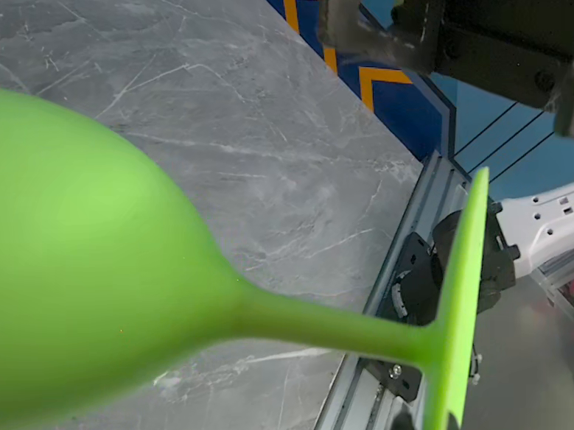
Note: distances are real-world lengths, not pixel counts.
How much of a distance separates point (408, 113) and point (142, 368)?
70.8 centimetres

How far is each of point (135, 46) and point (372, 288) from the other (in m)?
0.332

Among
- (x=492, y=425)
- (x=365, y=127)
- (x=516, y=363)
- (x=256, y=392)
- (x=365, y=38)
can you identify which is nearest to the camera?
(x=365, y=38)

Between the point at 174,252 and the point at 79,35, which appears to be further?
the point at 79,35

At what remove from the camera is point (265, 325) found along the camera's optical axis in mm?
119

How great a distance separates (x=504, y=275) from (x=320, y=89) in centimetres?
36.1

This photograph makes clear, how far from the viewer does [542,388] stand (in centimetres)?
62.4

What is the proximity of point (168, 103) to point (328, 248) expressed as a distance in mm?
206

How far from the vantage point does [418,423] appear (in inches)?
19.06

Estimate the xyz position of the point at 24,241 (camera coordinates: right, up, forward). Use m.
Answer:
(-0.047, -0.004, 0.114)

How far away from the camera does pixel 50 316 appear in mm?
116

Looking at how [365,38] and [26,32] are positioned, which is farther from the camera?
[26,32]

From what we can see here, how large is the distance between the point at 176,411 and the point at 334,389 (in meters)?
0.137

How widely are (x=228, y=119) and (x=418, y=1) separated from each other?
39.4 cm

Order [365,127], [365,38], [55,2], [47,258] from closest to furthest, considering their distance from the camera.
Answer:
[47,258], [365,38], [55,2], [365,127]

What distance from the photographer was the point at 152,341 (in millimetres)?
122

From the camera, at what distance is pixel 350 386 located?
47.2 centimetres

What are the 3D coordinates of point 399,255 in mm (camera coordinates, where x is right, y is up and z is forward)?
(137, -47, 596)

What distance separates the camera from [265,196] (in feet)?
1.741

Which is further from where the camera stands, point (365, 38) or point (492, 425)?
point (492, 425)

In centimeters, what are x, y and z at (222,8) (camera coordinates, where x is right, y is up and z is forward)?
(-7.5, 24.5, 65.1)

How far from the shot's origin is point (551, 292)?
0.770 meters

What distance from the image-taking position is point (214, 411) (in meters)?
0.399
